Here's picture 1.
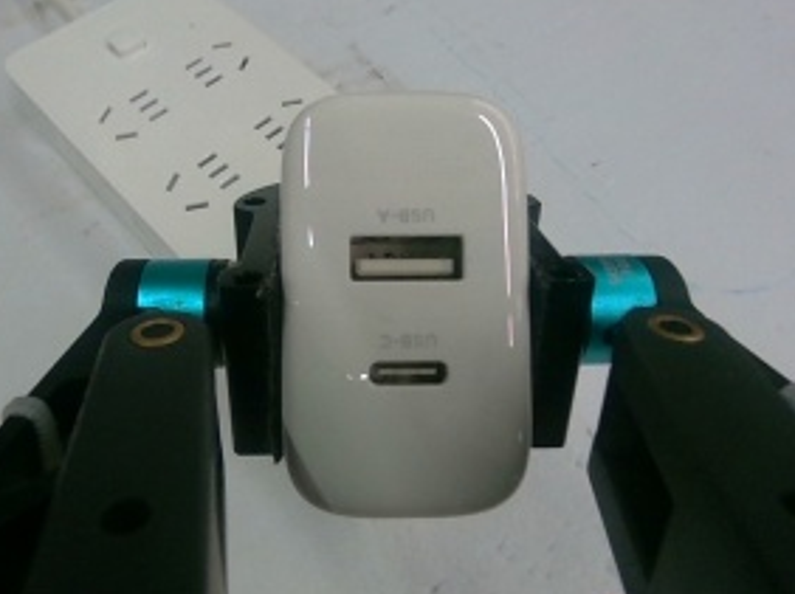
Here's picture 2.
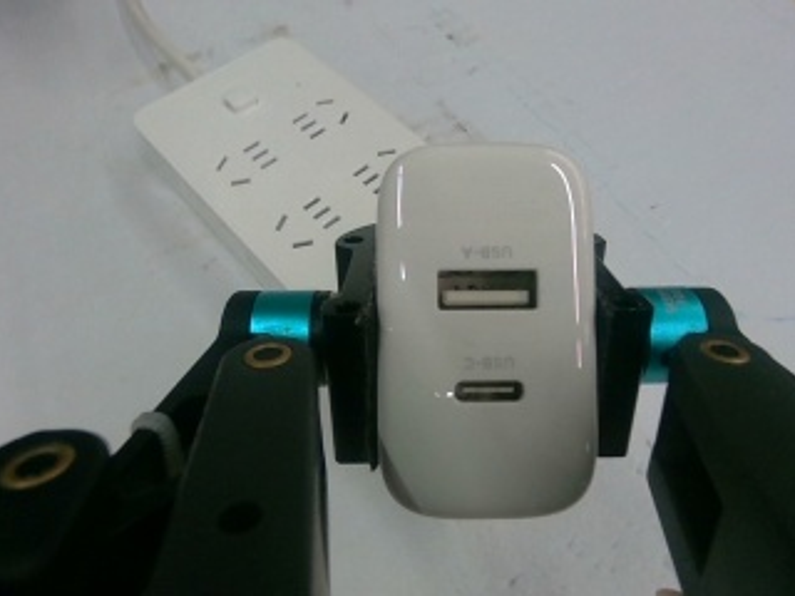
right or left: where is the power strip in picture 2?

Left

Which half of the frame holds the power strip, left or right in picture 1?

Left

